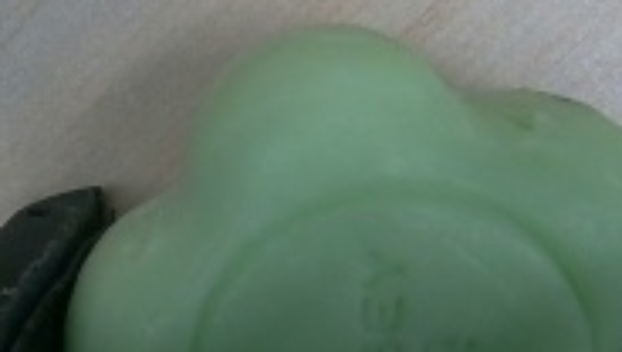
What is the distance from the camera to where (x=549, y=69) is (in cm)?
10.0

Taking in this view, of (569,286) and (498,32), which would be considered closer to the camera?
(569,286)

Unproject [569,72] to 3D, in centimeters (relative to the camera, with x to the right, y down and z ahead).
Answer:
(3.5, -1.4, 10.0)

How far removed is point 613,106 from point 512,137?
41 millimetres

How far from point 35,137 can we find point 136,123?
0.014 meters

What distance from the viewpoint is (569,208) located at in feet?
0.219

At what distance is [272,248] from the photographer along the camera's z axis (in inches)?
2.52

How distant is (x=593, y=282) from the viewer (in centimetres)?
6.8

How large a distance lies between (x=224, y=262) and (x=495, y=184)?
0.081 ft

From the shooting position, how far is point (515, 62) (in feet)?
0.328

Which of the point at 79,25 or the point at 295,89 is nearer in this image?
the point at 295,89

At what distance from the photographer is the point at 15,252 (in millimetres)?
74

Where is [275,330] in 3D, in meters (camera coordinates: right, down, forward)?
(-0.003, 0.014, 0.066)

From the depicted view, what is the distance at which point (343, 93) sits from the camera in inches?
2.54

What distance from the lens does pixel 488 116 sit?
70 mm

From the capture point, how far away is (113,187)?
0.101 metres

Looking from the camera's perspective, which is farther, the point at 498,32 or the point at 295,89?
the point at 498,32

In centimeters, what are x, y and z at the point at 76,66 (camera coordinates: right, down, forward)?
(-3.2, -1.5, 9.8)

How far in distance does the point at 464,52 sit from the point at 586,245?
0.131 feet
